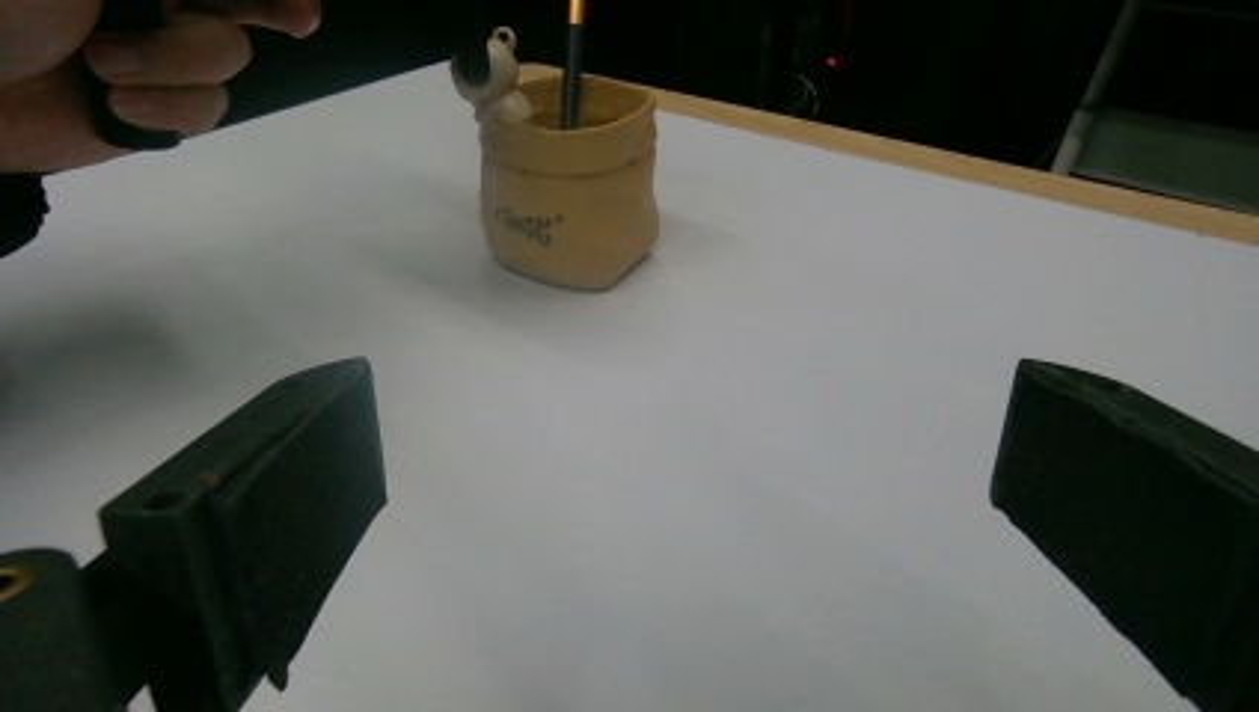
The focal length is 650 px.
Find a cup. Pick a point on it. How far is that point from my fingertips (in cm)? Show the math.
Where the fingertips would meet: at (679, 393), depth ≈ 11.2 cm
Cup: at (574, 203), depth ≈ 27.0 cm
Ahead = object depth − fingertip depth = 27.0 − 11.2 = 15.8 cm
Right of the fingertips ≈ -3.1 cm
Down from the fingertips ≈ -7.0 cm
Distance = √(ahead² + right² + down²) = √(15.8² + (-3.1)² + (-7.0)²) = 17.6 cm
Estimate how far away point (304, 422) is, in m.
0.071
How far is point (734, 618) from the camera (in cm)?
17.4
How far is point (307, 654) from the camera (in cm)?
17.0
